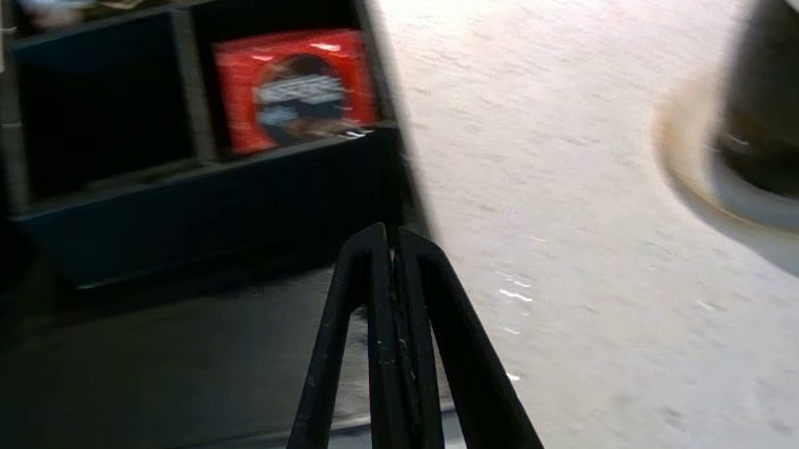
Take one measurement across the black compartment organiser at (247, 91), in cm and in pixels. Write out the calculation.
Actual size ~ 16.5 cm
Edges: (3, 147), (381, 61)
Size in pixels = sqrt((381 - 3)**2 + (147 - 61)**2) = 388 px
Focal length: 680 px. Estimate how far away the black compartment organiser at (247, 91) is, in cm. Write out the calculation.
Distance from the camera = focal length * actual size / size in pixels = 680 * 16.5 / 388 = 28.9 cm
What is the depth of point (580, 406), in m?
0.281
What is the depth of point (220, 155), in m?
0.311
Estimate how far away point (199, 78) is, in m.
0.293
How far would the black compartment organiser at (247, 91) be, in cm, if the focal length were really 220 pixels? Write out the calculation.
Distance from the camera = focal length * actual size / size in pixels = 220 * 16.5 / 388 = 9.4 cm
